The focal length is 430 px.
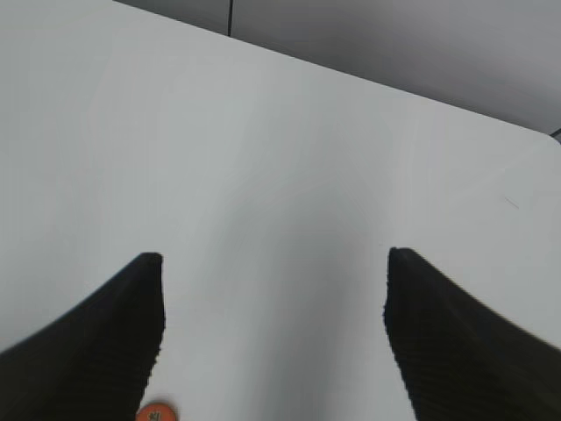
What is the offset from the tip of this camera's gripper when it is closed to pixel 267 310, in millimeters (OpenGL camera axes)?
(-10, -63, -207)

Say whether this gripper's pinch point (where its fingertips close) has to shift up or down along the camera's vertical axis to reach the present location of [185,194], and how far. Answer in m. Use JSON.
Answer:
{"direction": "up", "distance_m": 0.026}

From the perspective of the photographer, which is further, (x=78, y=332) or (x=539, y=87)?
(x=539, y=87)

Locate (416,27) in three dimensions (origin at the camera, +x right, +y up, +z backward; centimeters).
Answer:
(13.0, 16.1, -41.8)

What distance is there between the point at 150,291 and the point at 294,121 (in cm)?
29.5

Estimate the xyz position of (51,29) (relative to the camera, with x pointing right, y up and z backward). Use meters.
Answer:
(-0.200, 0.143, -0.376)

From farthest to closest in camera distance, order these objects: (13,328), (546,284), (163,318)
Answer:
1. (546,284)
2. (13,328)
3. (163,318)

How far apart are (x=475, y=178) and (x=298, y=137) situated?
16.6 centimetres

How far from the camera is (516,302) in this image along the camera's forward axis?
1.186 feet

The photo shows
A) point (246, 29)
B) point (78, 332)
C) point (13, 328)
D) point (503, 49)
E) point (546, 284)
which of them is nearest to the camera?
point (78, 332)

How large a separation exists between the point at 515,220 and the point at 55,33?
435 mm

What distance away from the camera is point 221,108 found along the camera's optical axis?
377 millimetres

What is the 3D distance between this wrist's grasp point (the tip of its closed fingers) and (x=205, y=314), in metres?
0.217

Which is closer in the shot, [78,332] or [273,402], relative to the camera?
[78,332]

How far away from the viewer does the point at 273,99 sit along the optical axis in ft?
1.273

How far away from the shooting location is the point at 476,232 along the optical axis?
376 millimetres

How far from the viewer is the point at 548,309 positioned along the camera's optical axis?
1.193 ft

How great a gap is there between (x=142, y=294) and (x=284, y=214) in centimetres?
25.6

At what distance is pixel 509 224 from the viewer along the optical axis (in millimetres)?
384

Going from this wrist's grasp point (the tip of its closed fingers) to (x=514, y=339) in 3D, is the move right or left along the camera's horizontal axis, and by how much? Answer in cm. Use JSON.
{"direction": "right", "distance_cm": 4.2}

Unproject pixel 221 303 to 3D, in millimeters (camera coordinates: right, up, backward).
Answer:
(-46, -82, -325)

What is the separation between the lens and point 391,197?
0.375 metres

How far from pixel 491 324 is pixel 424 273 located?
0.071 ft

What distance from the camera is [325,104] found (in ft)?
1.294

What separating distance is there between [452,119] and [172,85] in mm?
261

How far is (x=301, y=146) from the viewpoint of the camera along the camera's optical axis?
377 mm
